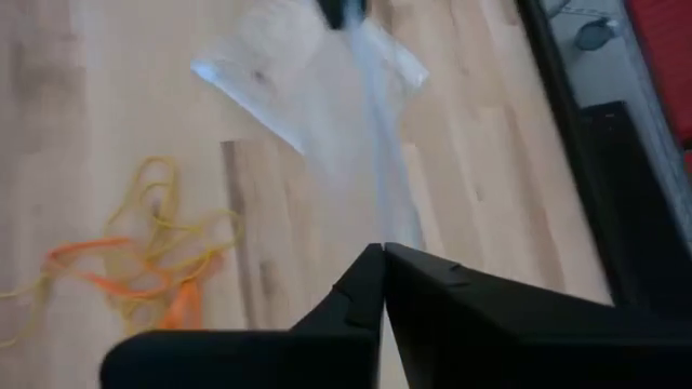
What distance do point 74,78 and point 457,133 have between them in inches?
13.01

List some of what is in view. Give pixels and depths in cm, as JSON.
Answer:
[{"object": "bag", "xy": [314, 97], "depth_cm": 31.3}]

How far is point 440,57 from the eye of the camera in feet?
1.208

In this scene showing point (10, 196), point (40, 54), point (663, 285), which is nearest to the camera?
point (10, 196)

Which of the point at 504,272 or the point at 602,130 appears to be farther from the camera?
the point at 602,130

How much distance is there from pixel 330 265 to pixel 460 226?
0.427 ft

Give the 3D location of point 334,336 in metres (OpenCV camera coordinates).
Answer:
(-0.001, 0.014, 0.035)

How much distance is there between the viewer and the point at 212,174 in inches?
10.75

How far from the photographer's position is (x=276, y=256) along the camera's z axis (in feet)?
0.894

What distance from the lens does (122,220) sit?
0.247 metres

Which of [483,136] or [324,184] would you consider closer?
[324,184]

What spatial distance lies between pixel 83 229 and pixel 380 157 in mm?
234

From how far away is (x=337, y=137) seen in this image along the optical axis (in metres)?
0.312

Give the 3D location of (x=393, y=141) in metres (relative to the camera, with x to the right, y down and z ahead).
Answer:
(0.042, -0.052, 0.328)

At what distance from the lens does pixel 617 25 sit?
1.107 m

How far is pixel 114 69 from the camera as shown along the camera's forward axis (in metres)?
0.270

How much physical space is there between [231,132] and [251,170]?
0.035 meters

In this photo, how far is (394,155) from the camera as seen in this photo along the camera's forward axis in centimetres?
32.5
